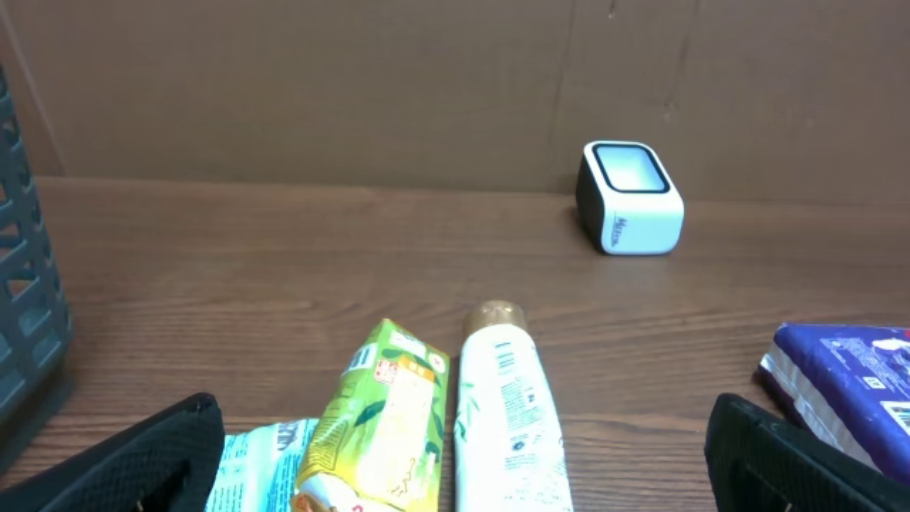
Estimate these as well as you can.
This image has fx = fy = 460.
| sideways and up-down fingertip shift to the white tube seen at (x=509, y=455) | 2.8 cm to the right; 12.4 cm down. |
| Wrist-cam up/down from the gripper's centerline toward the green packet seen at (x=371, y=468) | Down. |
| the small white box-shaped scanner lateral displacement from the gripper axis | 17.8 cm to the right. |
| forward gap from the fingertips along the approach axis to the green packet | 8.4 cm. |
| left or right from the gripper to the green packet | Left. |
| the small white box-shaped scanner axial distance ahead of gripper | 38.8 cm. |
